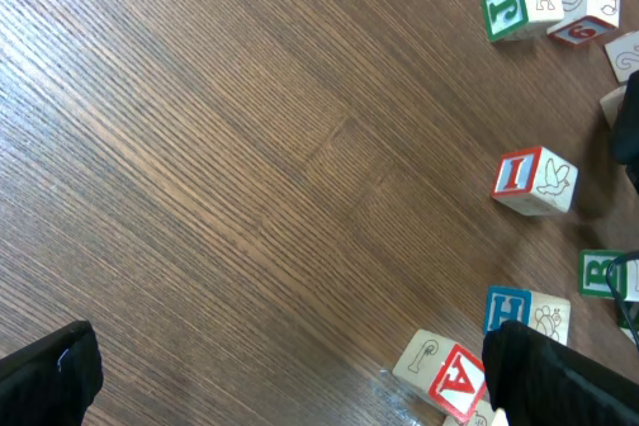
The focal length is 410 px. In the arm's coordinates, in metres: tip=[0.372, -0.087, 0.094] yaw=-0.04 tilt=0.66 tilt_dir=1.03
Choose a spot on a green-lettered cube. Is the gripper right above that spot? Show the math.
Green-lettered cube: pixel (521, 5)
Going straight down, the gripper lands at: (217, 293)
Error right in the picture ≈ 0.165 m
Error up in the picture ≈ 0.164 m
Picture right, in the arm's axes = (cos(yaw), sin(yaw)) = (cos(-0.04), sin(-0.04)) = (0.999, -0.040)
Picture up, in the arm's axes = (-sin(yaw), cos(yaw)) = (0.040, 0.999)
Move = error right × picture right + error up × picture up = 0.165 × (0.999, -0.040) + 0.164 × (0.040, 0.999) = (0.171, 0.157) m
Target = tip + move = (0.372, -0.087) + (0.171, 0.157) = (0.543, 0.070) m
Distance to move = √(0.171² + 0.157²) = 0.232 m
Lined up (within 0.02 m)? 0.232 ≥ 0.02, so no
